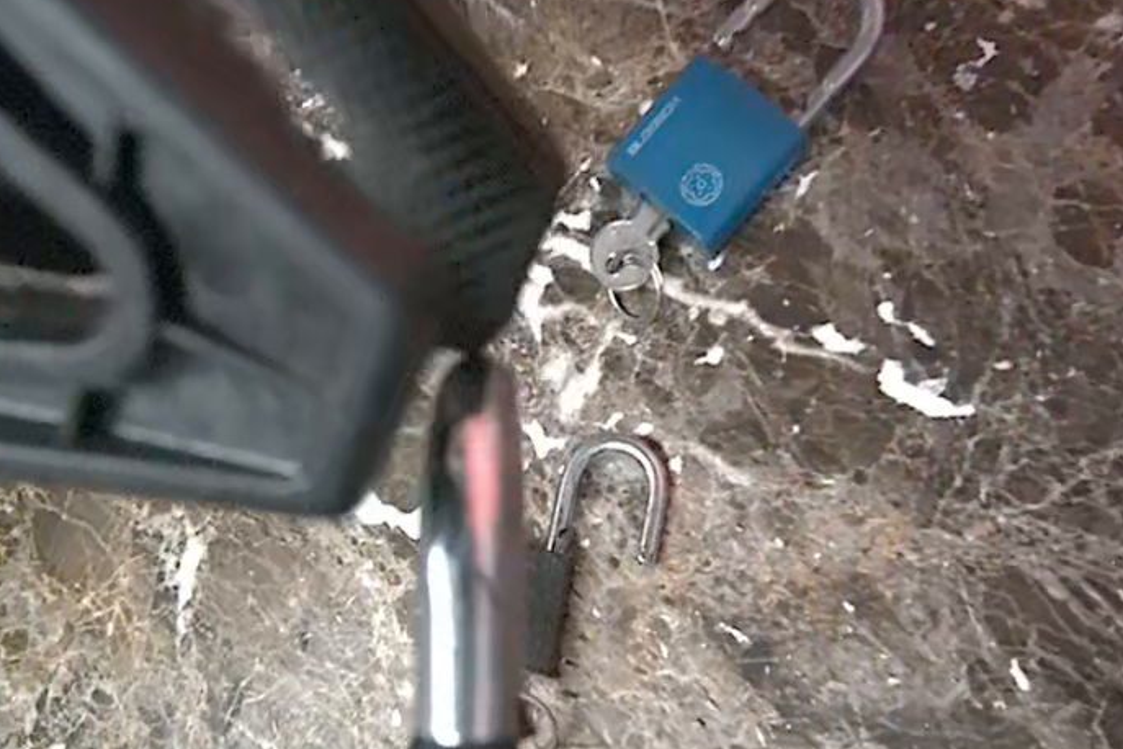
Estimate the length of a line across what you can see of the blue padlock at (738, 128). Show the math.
Physical span: about 3.6 cm
Edge pixels: (679, 77), (789, 172)
Span in the image = sqrt((789 - 679)^2 + (172 - 77)^2) = 145 px
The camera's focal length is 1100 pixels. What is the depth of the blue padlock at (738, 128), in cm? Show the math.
Distance = focal length * physical span / span in the image = 1100 * 3.6 / 145 = 27.3 cm
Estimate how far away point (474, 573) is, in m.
0.07
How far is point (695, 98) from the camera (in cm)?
27.4
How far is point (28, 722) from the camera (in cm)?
33.2
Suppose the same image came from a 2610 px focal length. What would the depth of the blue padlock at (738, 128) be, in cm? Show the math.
Distance = focal length * physical span / span in the image = 2610 * 3.6 / 145 = 64.8 cm
